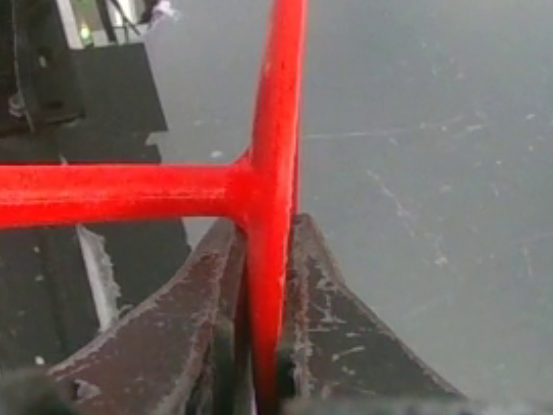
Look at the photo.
* **the spot at pixel (427, 31) depth:** 57 cm.
* **the spot at pixel (13, 162) distance from the spot at pixel (237, 324):** 39 cm.
* **farther object (the spot at pixel (13, 162) | the spot at pixel (19, 205)):** The spot at pixel (13, 162).
* **the spot at pixel (237, 324) vs the spot at pixel (523, 113) nearer:** The spot at pixel (237, 324).
* **farther from camera (the spot at pixel (196, 86) vs the spot at pixel (321, 321)):** The spot at pixel (196, 86).
* **the spot at pixel (321, 321) / the spot at pixel (196, 86) distance:** 43 cm.
* **spatial distance the spot at pixel (427, 31) to the spot at pixel (523, 113):** 8 cm.
